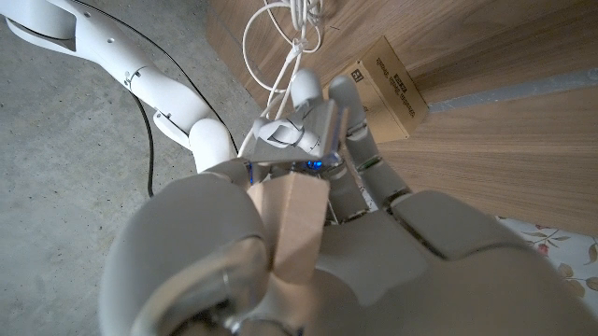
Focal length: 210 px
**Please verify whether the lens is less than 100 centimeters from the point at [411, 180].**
Yep.

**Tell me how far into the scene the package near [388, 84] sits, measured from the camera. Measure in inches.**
Around 13.1 inches.

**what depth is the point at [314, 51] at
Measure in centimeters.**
Around 46.2 centimeters.

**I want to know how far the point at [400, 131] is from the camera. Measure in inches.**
Around 13.9 inches.

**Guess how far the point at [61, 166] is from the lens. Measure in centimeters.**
Around 69.2 centimeters.

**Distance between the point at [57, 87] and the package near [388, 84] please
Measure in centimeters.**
Around 98.3 centimeters.

